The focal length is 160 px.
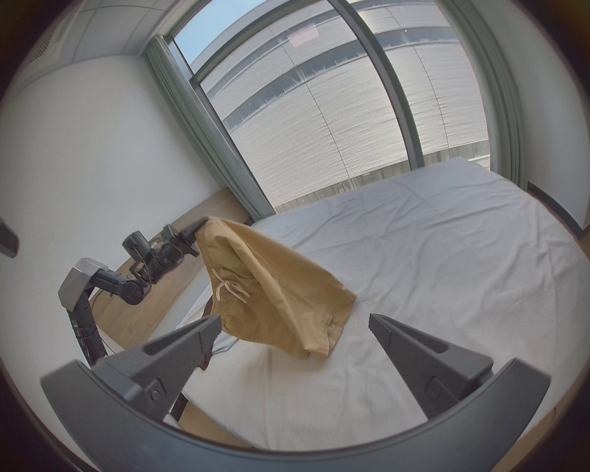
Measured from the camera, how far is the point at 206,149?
1.25 m

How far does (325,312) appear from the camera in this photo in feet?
1.41

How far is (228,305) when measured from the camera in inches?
14.96

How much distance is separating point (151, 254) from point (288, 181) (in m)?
1.30

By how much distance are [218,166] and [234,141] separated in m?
0.29

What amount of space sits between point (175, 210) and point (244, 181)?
2.125 feet

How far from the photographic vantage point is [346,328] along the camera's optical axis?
0.40 meters

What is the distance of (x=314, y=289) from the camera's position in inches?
16.66

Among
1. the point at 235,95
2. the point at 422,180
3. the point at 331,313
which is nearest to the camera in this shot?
the point at 331,313

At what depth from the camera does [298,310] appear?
38.1 centimetres

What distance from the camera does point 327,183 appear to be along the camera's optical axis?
1354 mm

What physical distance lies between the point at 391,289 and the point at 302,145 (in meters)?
1.24

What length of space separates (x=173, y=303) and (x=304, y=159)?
1456 mm

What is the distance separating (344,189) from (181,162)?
147.9 cm

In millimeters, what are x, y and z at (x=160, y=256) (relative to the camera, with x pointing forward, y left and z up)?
(296, 304, -46)

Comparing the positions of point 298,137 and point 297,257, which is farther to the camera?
point 298,137

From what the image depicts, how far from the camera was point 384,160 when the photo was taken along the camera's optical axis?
3.656 ft

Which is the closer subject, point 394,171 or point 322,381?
point 322,381

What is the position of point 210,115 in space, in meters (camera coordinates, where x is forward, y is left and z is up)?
(1.158, 0.784, 1.132)

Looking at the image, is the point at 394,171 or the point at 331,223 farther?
the point at 394,171

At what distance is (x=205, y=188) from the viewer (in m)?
1.35

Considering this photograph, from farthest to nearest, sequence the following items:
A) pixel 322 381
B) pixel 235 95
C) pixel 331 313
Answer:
pixel 235 95
pixel 331 313
pixel 322 381

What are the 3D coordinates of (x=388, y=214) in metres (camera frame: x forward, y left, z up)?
(0.706, -0.458, 0.106)
